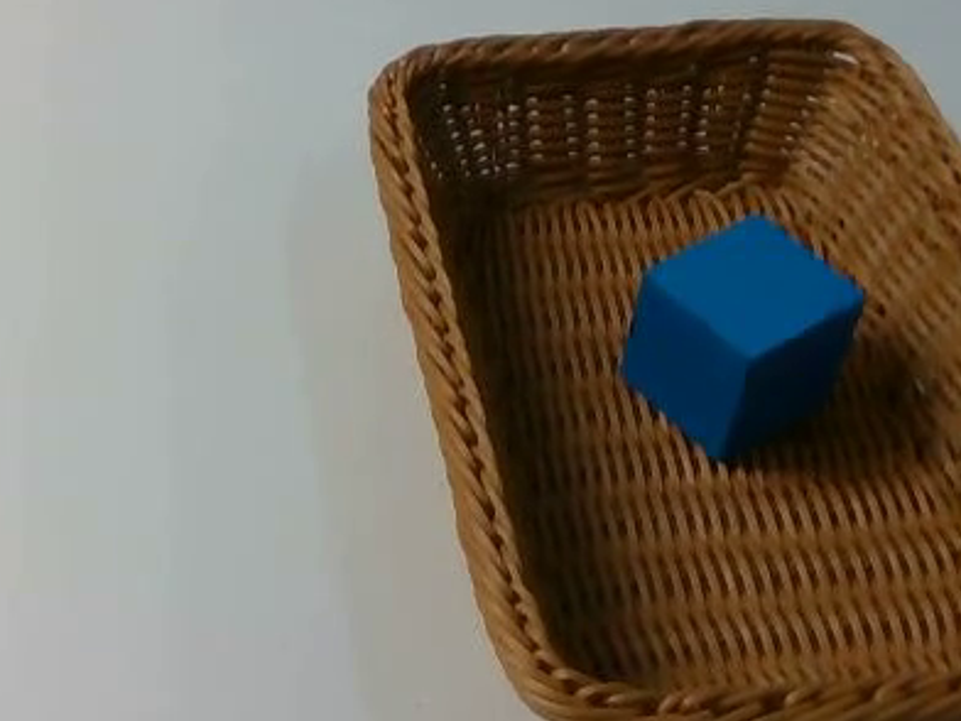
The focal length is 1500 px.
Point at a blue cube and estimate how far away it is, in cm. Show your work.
Location: (741, 329)
Opposite edges: (665, 416), (811, 250)
Apparent span = √((811 - 665)² + (416 - 250)²) = 221 px
Actual span ≈ 7.1 cm
Depth = focal length · actual span / apparent span = 1500 · 7.1 / 221 = 48.2 cm
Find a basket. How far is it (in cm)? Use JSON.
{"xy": [878, 582], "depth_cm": 47.3}
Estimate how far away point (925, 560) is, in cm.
47.9
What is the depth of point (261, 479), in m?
0.514
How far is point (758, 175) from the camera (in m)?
0.597
